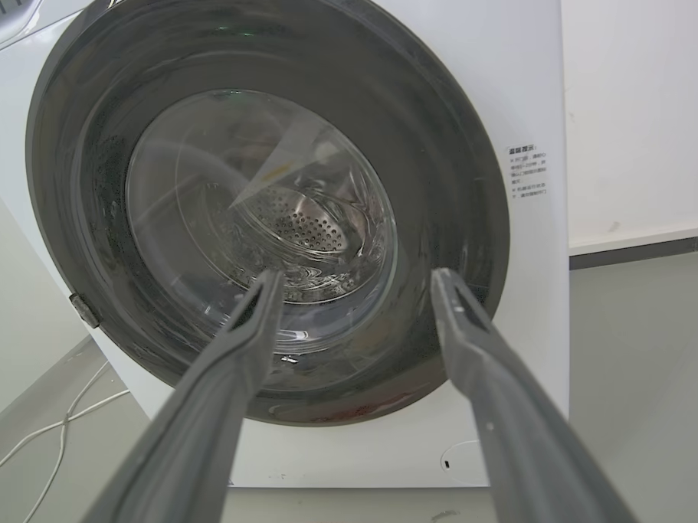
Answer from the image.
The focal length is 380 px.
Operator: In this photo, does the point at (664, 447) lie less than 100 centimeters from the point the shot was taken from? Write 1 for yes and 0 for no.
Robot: 1
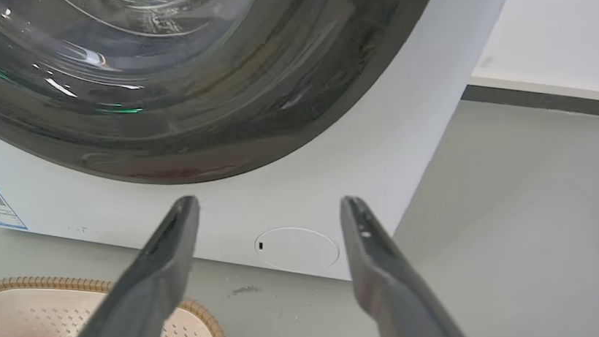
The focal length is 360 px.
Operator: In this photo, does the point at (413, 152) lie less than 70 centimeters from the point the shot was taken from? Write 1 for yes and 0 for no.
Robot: 1
